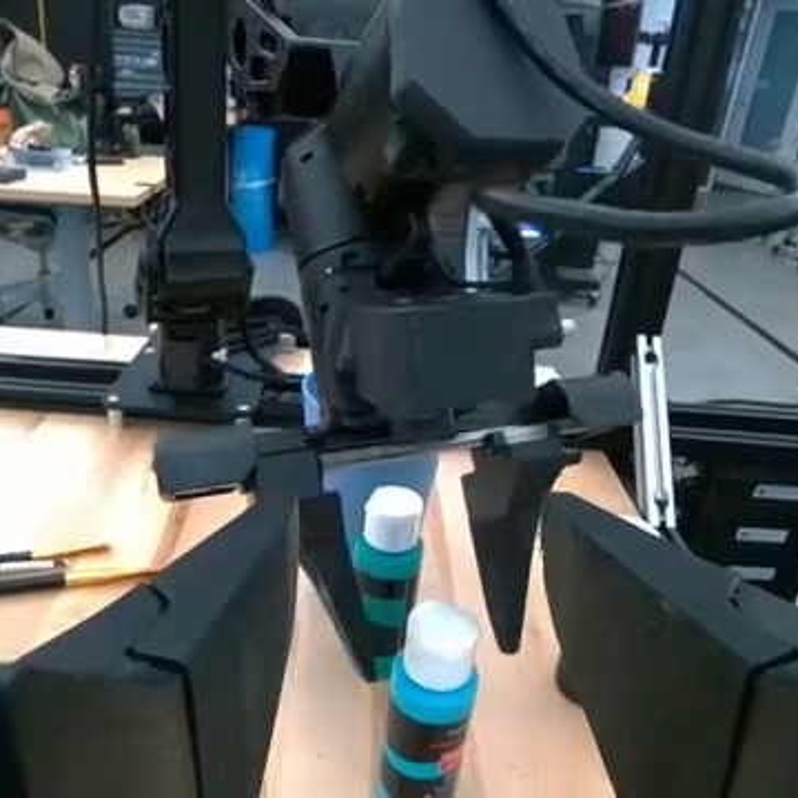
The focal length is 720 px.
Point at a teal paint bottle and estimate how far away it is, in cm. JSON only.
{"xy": [433, 672], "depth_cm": 26.6}
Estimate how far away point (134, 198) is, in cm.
180.9
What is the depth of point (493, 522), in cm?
27.5
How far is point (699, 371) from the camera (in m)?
3.119
